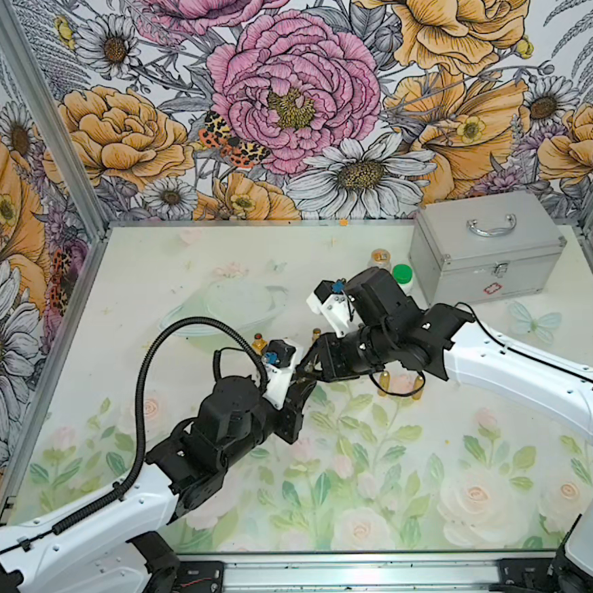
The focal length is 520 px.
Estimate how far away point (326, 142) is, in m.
1.10
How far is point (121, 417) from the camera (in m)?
0.93
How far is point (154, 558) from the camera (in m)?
0.65
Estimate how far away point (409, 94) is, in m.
1.02
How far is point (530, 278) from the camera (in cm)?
105.6
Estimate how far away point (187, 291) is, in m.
1.12
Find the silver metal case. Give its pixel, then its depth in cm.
(505, 247), 101.8 cm
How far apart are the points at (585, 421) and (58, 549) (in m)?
0.50
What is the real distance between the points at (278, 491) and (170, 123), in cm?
74.4
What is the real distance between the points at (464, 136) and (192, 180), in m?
0.61
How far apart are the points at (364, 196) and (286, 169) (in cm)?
19.9
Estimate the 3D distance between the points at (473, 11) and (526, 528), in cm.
86.6
